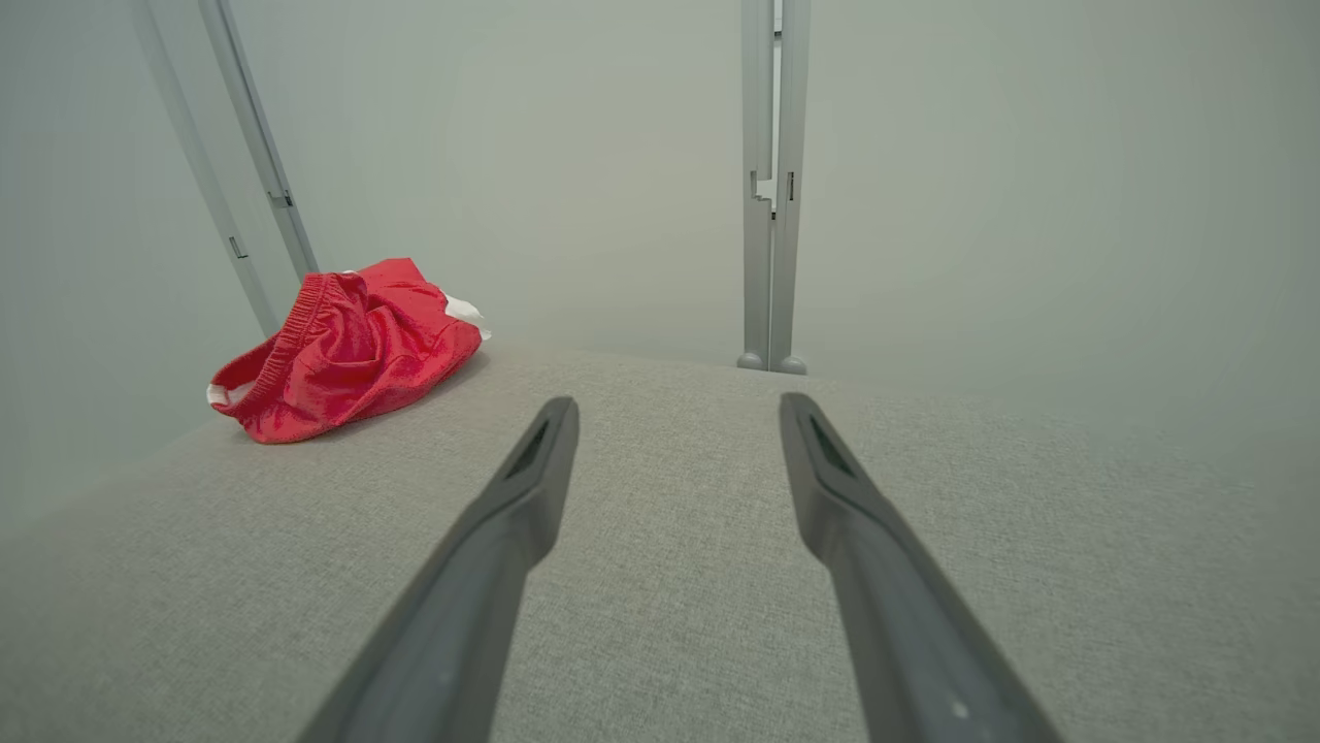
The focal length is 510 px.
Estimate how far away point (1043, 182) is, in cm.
54.6
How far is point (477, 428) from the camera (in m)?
0.390
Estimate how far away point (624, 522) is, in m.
0.288
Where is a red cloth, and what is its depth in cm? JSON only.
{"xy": [368, 344], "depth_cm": 43.2}
